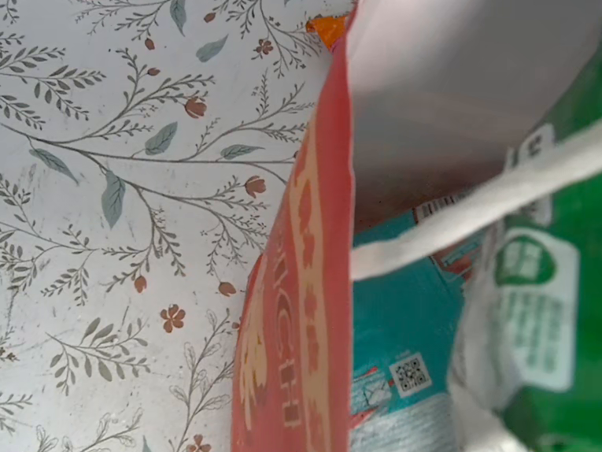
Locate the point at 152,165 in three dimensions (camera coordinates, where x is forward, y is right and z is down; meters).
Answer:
(0.390, -0.105, -0.039)

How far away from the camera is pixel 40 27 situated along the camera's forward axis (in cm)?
42.2

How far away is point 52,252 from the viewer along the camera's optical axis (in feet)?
1.190

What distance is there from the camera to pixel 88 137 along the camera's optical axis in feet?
1.292

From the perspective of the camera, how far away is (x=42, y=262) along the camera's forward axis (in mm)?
360

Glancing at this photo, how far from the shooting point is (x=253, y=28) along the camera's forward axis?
17.16 inches

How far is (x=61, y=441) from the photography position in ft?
1.060

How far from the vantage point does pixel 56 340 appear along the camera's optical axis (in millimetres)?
344

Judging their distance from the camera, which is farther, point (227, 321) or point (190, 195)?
point (190, 195)

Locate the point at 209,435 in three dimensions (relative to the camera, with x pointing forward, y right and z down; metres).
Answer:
(0.329, -0.057, 0.124)

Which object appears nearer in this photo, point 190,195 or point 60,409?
point 60,409

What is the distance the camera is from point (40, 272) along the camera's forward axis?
0.358 m

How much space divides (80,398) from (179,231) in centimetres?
11.8

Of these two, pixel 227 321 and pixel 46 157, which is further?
pixel 46 157

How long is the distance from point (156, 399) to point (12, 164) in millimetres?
184

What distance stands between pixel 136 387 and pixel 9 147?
183 mm

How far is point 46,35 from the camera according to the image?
0.420 metres

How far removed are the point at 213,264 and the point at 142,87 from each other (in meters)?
0.141

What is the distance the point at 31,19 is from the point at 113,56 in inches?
2.66

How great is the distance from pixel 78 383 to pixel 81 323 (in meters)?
0.036

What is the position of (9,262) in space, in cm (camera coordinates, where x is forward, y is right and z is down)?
(35.9, -19.0, 2.4)
